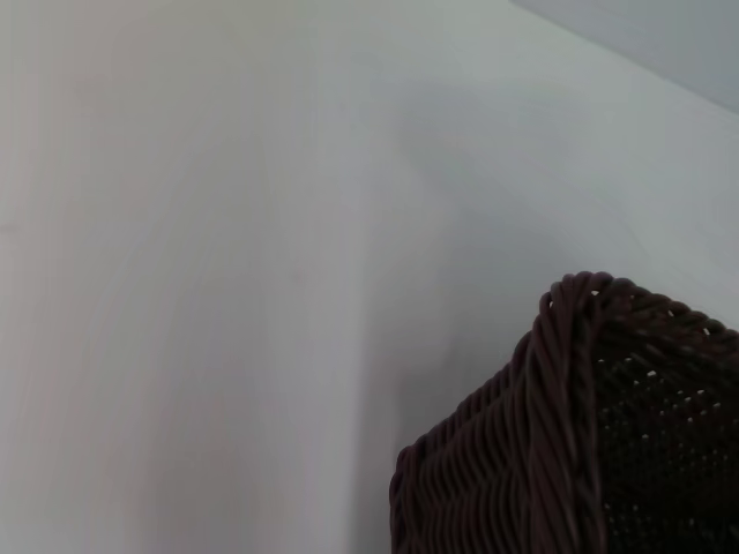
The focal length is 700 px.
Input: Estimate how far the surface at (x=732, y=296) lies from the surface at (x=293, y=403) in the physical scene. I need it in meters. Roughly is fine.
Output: About 0.33 m.
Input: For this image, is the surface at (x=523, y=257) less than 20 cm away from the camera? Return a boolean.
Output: False
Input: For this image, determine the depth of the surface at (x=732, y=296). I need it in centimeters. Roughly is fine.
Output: About 47 cm.
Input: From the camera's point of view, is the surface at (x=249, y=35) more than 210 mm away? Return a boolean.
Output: True
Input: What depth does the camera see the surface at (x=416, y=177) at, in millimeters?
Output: About 375 mm.
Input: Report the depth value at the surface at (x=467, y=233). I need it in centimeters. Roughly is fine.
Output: About 38 cm.
